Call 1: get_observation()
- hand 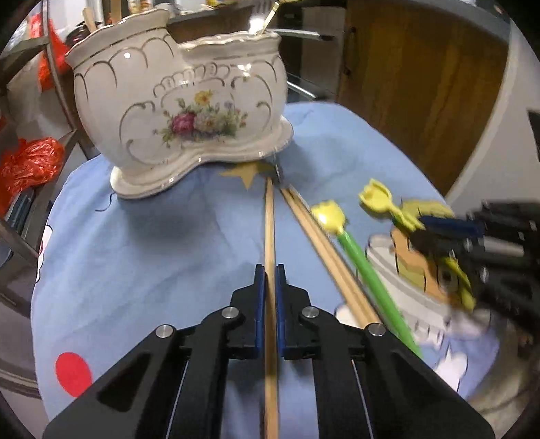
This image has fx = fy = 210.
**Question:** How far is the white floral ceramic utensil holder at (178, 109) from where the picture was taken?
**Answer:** 120 millimetres

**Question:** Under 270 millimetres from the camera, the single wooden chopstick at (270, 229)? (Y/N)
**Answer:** Y

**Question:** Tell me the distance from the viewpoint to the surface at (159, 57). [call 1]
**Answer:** 90 millimetres

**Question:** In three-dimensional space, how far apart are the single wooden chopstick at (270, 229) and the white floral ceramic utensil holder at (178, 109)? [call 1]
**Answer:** 107 millimetres

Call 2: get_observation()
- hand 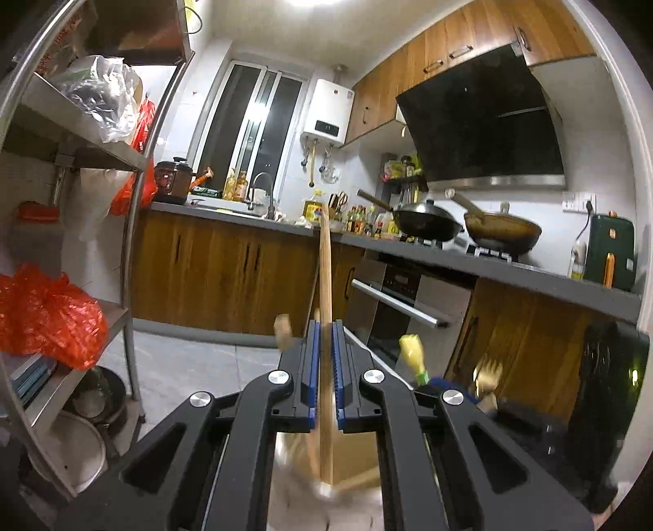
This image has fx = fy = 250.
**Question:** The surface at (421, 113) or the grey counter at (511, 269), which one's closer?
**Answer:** The grey counter at (511, 269)

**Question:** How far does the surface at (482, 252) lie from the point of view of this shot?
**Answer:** 809 millimetres

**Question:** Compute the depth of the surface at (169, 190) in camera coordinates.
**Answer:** 1225 millimetres

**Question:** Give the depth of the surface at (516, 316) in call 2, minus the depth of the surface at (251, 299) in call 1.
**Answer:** 324 millimetres

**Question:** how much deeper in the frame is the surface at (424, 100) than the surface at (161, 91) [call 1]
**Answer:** 190 millimetres

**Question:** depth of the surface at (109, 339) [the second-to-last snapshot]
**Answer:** 93 millimetres

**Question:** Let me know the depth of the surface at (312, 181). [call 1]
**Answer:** 180 millimetres

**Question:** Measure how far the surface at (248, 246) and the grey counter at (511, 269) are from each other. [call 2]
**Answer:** 1253 millimetres

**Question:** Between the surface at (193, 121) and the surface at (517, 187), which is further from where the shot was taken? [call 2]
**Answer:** The surface at (193, 121)

